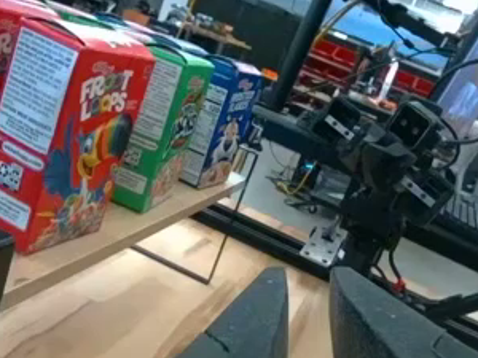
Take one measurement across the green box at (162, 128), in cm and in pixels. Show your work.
Actual size ≈ 12.2 cm
Edge pixels: (140, 211), (182, 53)
Apparent size = √((182 - 140)² + (211 - 53)²) = 163 px
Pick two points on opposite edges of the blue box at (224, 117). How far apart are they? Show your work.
Actual size ≈ 12.3 cm
Edge pixels: (209, 184), (237, 62)
Apparent size = √((237 - 209)² + (184 - 62)²) = 125 px
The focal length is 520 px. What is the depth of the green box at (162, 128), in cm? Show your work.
Depth = focal length · actual size / apparent size = 520 · 12.2 / 163 = 38.9 cm
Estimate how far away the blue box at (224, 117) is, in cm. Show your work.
Depth = focal length · actual size / apparent size = 520 · 12.3 / 125 = 51.2 cm
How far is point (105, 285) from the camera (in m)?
0.566
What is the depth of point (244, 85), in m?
0.501
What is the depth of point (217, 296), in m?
0.632
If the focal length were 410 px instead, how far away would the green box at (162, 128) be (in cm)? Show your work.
Depth = focal length · actual size / apparent size = 410 · 12.2 / 163 = 30.7 cm
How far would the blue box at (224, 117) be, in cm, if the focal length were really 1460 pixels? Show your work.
Depth = focal length · actual size / apparent size = 1460 · 12.3 / 125 = 143.7 cm
